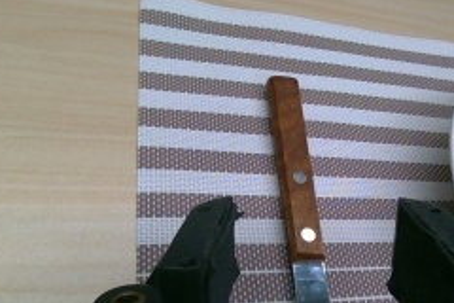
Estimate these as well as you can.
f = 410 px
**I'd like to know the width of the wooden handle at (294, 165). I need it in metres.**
0.014

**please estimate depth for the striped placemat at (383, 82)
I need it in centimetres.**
24.1

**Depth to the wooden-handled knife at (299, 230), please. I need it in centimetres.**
16.5

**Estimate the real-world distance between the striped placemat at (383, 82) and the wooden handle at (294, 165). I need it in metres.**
0.098

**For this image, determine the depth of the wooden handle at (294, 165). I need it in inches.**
7.1

